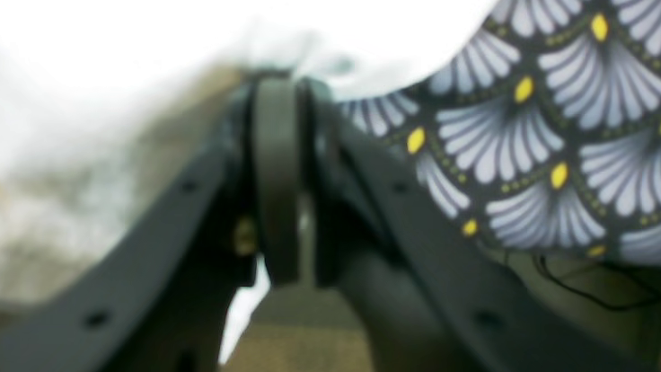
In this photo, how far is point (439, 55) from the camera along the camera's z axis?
112mm

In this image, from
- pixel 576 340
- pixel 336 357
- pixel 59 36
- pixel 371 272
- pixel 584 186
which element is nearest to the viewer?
pixel 576 340

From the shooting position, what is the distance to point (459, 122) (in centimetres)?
11.9

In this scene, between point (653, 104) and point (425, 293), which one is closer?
point (425, 293)

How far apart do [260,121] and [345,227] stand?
0.025 metres

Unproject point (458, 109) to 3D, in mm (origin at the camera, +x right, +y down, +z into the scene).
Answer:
(30, -18, 118)

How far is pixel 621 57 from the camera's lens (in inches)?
4.70

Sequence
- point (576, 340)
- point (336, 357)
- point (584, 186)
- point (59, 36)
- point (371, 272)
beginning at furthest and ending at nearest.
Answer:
point (336, 357) > point (584, 186) > point (59, 36) > point (371, 272) > point (576, 340)

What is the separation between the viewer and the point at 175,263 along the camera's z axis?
0.067 m

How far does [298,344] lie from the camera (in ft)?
3.333

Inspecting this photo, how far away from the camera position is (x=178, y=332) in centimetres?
7.0

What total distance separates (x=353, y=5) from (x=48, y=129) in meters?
0.073

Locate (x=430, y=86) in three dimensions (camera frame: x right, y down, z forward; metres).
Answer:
(0.023, -0.023, 0.115)

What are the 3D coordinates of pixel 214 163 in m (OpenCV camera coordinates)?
(-0.021, -0.004, 0.087)

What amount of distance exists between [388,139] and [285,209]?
37mm

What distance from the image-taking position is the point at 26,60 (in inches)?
4.06

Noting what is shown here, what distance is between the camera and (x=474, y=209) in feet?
0.414

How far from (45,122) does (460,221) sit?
101 mm

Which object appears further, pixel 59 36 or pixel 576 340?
pixel 59 36

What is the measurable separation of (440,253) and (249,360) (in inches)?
40.31

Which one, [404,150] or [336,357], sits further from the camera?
[336,357]

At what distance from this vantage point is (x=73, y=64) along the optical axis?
0.104 meters

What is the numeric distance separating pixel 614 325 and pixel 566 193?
3.638 ft
